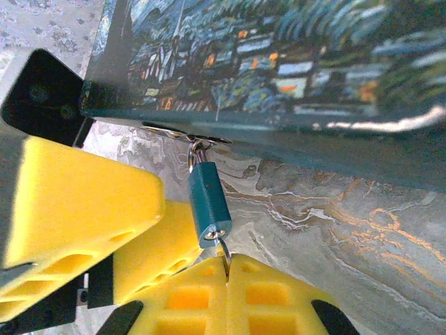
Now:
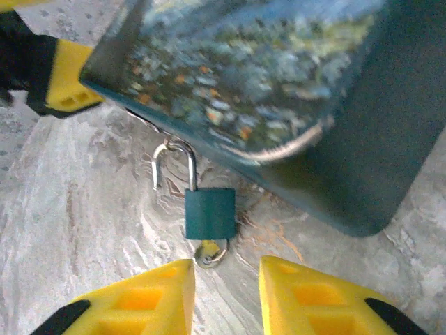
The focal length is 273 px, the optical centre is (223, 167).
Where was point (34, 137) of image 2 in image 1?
hidden
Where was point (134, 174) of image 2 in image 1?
[175, 179]
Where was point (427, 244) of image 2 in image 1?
out of view
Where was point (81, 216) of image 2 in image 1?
hidden
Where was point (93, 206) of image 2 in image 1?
hidden
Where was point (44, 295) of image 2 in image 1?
hidden
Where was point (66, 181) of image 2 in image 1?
hidden
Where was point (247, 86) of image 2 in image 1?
moved
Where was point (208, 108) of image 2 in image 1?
moved
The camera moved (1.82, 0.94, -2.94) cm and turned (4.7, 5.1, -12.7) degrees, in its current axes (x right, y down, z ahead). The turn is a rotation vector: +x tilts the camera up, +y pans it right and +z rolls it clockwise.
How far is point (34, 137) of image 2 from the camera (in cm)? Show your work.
Same point in image 1: hidden, so can't triangulate
Depth ≈ 48.9 cm
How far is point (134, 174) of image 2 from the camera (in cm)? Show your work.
Same point in image 1: (175, 179)
Lens distortion: small
With the camera's turn undone = (175, 179) rotated by (-4.7, -5.1, 12.7) degrees = (145, 188)
Disparity in y = 188 - 174 = 14 px
Pixels from centre = 188 - 167 = 21 px
Depth = (focal length · move down - pixels from centre · move ahead) / disparity = (273 · 0.94 - 21 · (-2.94)) / 14 = (256.62 - (-61.74)) / 14 = 318.36 / 14 = 22.7 cm
